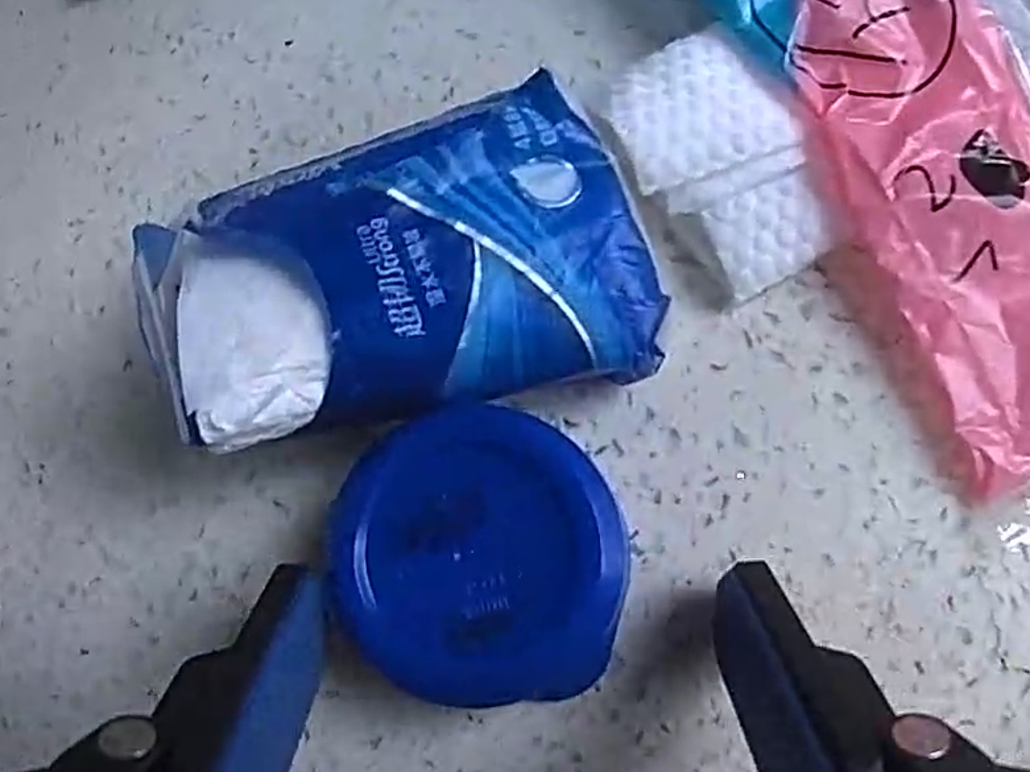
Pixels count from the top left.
Q: How long is the long blue package at (x=467, y=254) in reality?
a) 3.3 cm
b) 15.2 cm
c) 7.1 cm
A: c
Q: How much is the width of the blue lid?
a) 2.6 cm
b) 4.1 cm
A: b
Q: Could you work out the distance between the long blue package at (x=467, y=254) and the blue lid at (x=475, y=533)?
a) 2.3 cm
b) 3.8 cm
A: b
Q: Checking: how far is the blue lid from my camera right now?
a) 5.0 cm
b) 1.1 cm
c) 10.7 cm
d) 2.3 cm
A: c
